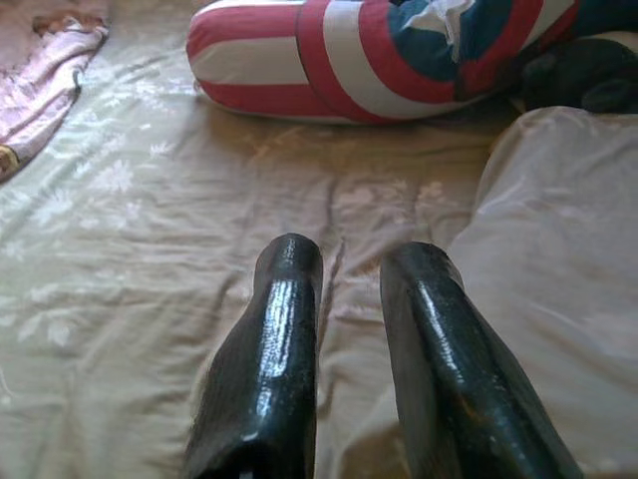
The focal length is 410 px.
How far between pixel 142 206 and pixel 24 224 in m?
0.175

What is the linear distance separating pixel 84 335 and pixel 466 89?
67.3 cm

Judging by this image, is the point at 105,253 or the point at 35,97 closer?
the point at 105,253

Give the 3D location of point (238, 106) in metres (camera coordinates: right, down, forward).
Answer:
(-0.160, -0.254, 0.760)

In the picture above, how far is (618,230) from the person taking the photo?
0.429m

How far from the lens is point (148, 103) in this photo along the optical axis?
0.856 m

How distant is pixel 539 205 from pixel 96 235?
1.991ft

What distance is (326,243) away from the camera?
1.898ft

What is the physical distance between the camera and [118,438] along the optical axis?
1.316 feet

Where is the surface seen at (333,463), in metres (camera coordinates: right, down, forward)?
(0.009, 0.207, 0.375)

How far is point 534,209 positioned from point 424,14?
0.383 metres

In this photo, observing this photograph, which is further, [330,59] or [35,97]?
[35,97]

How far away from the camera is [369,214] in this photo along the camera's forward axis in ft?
2.036

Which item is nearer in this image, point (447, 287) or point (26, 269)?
point (447, 287)

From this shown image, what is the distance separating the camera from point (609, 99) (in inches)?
22.81

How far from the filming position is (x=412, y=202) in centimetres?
63.7

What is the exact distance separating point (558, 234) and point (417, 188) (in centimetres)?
25.7

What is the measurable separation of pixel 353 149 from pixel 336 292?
31.5cm

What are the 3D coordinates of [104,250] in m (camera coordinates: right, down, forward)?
(-0.314, 0.014, 0.576)

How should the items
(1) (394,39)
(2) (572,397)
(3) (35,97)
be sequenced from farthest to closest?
1. (3) (35,97)
2. (1) (394,39)
3. (2) (572,397)

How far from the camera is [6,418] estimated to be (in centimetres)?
41.6

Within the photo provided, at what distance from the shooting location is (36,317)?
19.60 inches

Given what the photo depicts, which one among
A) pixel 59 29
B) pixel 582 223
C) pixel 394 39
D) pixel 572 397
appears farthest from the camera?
pixel 59 29
